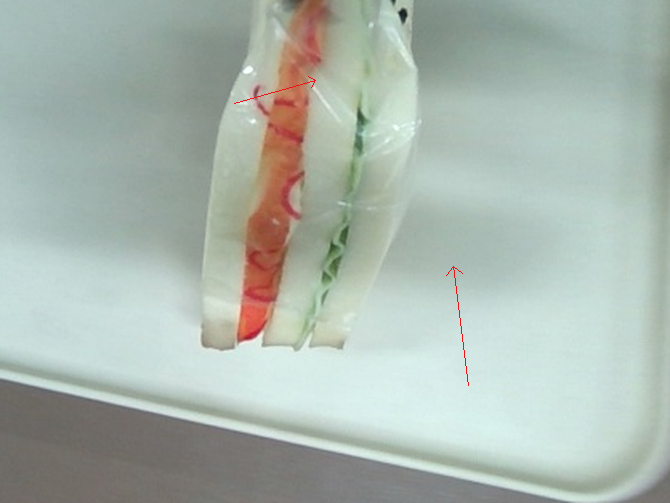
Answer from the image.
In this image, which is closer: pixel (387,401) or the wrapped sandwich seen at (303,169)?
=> the wrapped sandwich seen at (303,169)
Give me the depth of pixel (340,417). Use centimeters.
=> roughly 23.0 centimeters
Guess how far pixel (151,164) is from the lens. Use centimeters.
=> roughly 24.4 centimeters
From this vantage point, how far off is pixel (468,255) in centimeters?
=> roughly 24.2 centimeters
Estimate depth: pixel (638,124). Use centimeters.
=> roughly 25.3 centimeters
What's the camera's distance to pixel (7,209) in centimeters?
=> roughly 23.9 centimeters
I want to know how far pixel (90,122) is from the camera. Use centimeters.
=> roughly 24.6 centimeters
